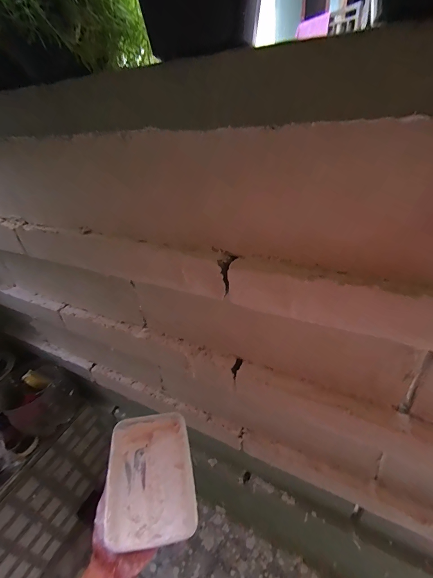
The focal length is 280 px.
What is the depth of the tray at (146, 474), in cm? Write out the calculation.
Endpoints: (146, 415), (146, 549)
Real size ≈ 19.6 cm
Size in pixels = 549 - 415 = 134 px
Depth = focal length · real size / size in pixels = 280 · 19.6 / 134 = 41.0 cm
